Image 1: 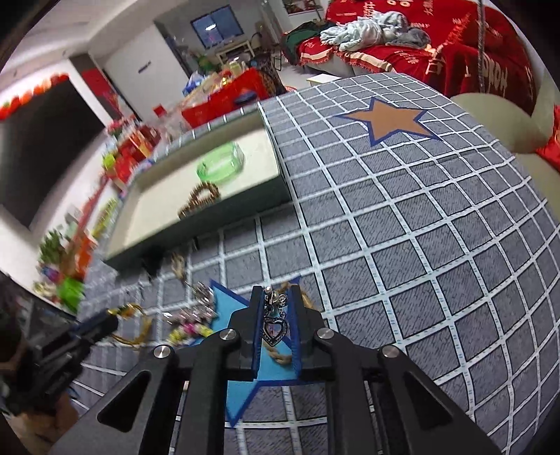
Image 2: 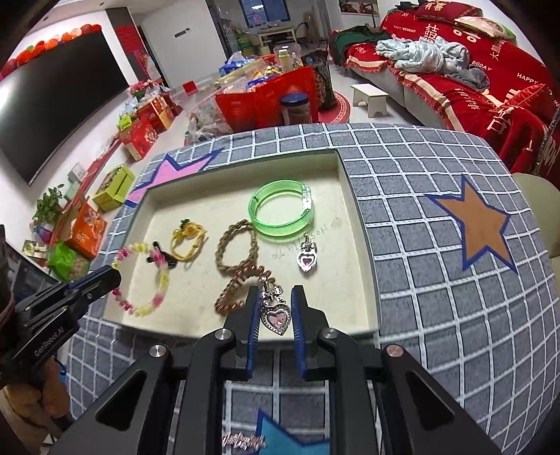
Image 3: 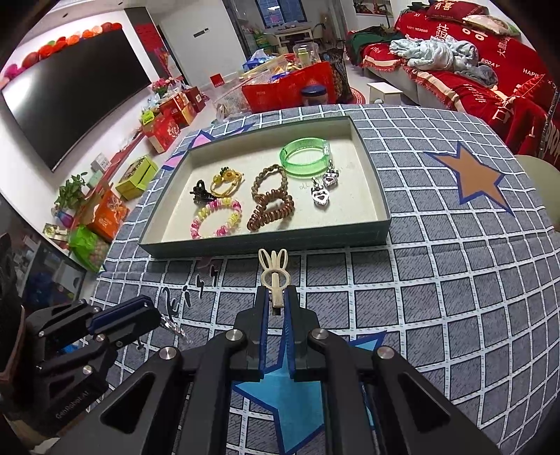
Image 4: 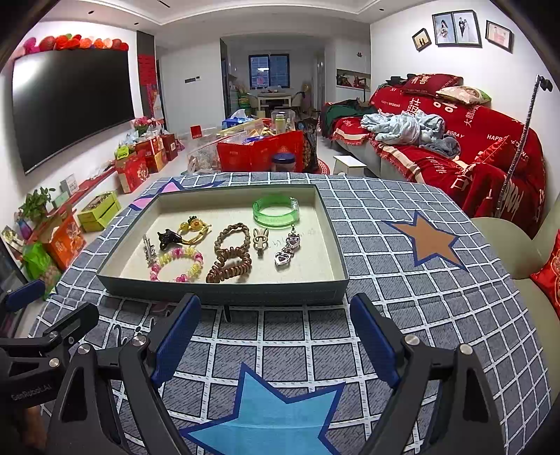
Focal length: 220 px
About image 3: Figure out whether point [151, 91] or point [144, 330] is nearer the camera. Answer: Point [144, 330].
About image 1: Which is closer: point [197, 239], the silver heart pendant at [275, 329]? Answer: The silver heart pendant at [275, 329].
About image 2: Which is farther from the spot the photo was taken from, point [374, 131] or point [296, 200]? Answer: Point [374, 131].
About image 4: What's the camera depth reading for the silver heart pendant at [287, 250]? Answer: About 26.3 cm.
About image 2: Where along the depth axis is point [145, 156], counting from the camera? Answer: About 178.1 cm.
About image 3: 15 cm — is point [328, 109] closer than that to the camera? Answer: No.
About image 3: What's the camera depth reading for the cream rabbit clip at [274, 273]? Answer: About 13.5 cm.
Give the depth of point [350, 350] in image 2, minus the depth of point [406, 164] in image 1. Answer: -12.5 cm.
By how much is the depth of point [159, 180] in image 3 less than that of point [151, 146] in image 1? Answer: 191.7 cm.
